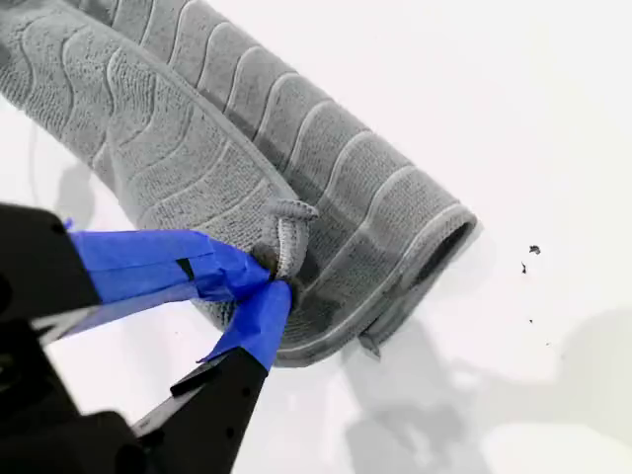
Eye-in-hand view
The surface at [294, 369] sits 23.8 centimeters from the camera.
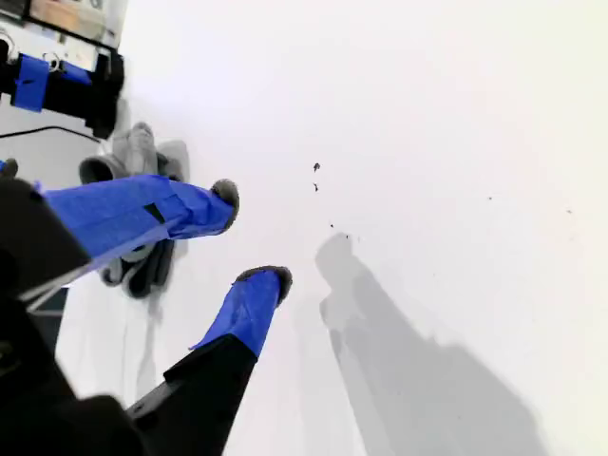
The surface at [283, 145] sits 18.4 centimeters from the camera.
